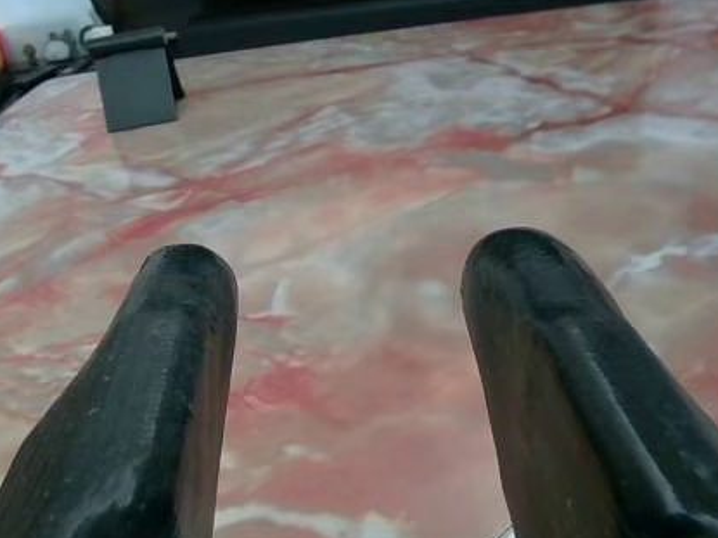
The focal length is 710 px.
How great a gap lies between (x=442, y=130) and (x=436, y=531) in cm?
33.9

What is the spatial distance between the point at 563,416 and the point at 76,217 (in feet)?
1.439

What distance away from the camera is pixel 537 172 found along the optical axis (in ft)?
1.418

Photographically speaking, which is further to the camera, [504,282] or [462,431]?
[462,431]

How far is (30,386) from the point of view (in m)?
0.307

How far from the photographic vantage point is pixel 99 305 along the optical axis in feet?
1.173

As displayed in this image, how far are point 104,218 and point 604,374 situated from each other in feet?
1.400

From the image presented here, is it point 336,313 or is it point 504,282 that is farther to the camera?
point 336,313

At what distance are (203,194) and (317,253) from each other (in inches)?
4.91

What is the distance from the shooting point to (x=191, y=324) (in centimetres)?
7.8

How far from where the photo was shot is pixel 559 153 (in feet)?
1.478

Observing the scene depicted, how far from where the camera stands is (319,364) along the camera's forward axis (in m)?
0.300

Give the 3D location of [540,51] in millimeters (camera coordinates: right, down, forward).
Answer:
(166, -200, 653)

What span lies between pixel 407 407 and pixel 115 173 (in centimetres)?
33.8

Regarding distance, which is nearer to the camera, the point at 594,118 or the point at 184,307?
the point at 184,307

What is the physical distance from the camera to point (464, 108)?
0.543m

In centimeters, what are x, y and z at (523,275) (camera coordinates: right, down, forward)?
(2.1, 0.1, 9.3)

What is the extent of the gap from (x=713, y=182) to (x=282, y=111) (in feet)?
1.091

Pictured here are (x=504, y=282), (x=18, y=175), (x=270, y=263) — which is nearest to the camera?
(x=504, y=282)

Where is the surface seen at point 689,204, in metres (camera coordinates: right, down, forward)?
(0.172, -0.034, 0.382)

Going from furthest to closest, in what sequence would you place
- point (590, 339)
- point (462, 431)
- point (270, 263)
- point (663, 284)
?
point (270, 263) > point (663, 284) > point (462, 431) > point (590, 339)

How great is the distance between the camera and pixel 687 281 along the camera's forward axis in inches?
12.74

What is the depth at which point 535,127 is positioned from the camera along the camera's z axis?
1.612ft
